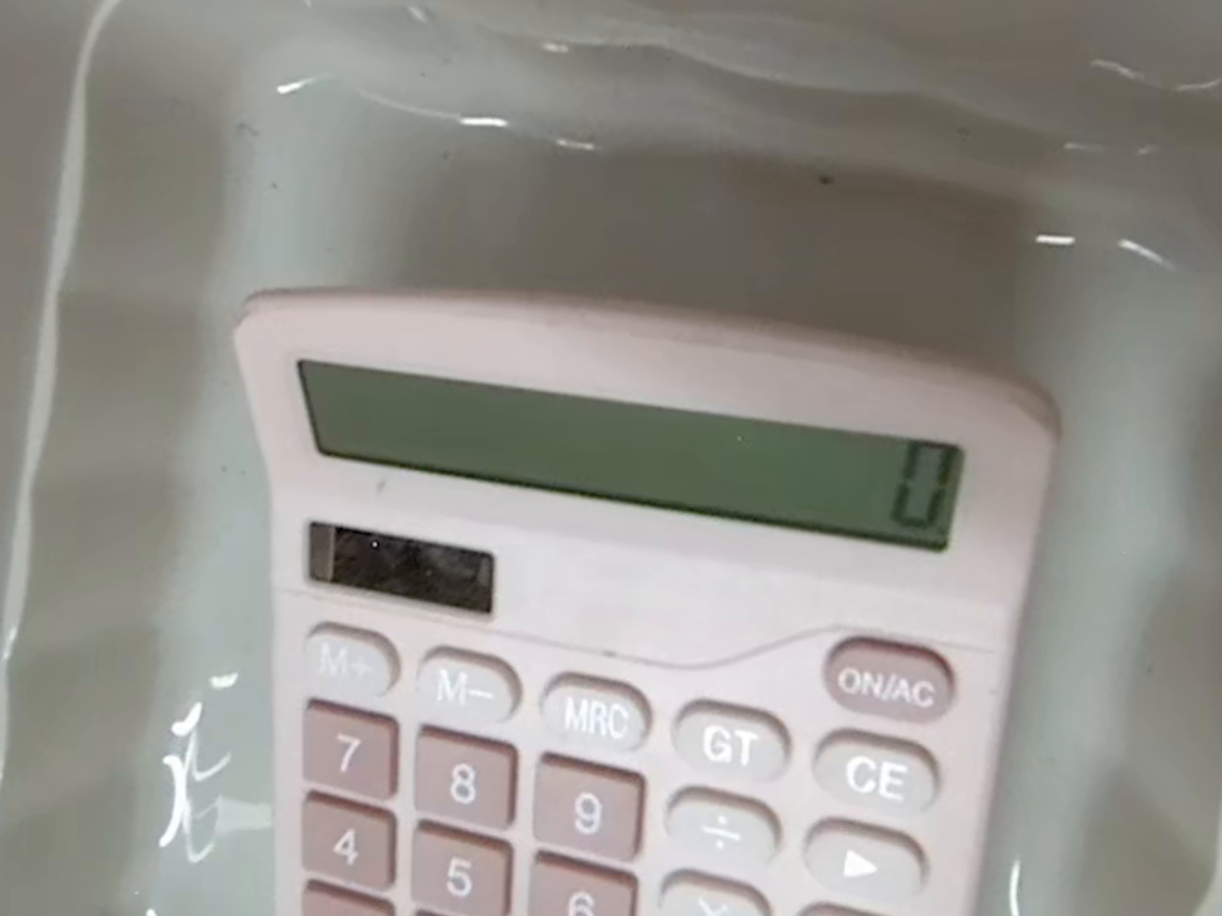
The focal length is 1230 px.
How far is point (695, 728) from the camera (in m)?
0.188
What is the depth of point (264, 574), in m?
0.239
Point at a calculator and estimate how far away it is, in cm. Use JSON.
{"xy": [649, 552], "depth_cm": 18.1}
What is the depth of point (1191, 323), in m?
0.184
